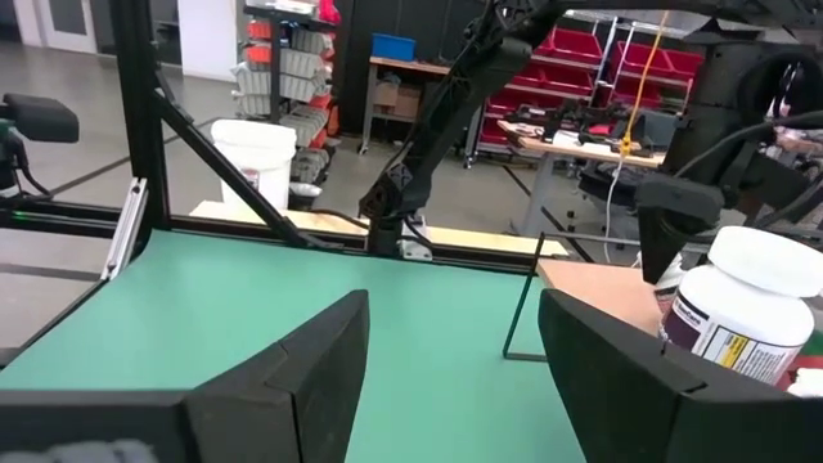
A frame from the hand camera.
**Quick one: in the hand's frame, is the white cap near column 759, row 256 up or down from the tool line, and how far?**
down by 31 mm

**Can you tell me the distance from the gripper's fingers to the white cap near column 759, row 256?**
about 204 mm

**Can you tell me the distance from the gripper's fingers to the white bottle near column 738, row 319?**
about 199 mm

